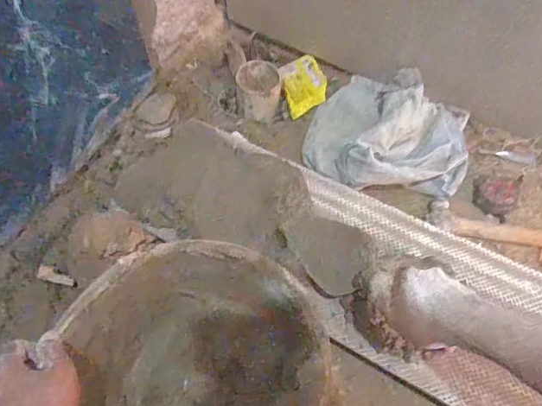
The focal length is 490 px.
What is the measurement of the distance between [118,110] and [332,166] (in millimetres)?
378

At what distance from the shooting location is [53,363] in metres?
0.456

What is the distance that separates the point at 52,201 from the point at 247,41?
1.743 feet

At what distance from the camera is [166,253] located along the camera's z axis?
0.588 meters

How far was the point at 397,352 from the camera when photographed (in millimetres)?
618

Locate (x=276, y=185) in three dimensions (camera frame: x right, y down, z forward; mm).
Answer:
(9, -29, 791)

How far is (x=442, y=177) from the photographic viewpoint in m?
0.811

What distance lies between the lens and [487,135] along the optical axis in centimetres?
90.0

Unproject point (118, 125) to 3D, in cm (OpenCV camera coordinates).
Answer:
(-26.9, -13.7, 89.0)

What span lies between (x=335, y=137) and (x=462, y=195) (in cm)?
24.2

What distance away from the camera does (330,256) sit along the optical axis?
0.667 metres

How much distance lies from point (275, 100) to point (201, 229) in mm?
337

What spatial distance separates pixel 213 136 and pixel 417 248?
1.333ft

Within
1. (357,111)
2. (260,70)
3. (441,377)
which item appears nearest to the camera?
(441,377)

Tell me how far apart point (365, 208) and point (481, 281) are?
8.02 inches

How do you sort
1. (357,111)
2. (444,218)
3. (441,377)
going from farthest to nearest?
1. (357,111)
2. (444,218)
3. (441,377)

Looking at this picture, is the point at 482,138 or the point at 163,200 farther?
the point at 482,138

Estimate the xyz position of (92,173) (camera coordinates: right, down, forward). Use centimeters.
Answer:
(-30.5, -5.1, 86.1)

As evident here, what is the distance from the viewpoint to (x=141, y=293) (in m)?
0.612

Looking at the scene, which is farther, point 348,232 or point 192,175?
point 192,175

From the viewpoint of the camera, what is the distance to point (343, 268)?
656 millimetres

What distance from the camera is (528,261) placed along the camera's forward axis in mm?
755
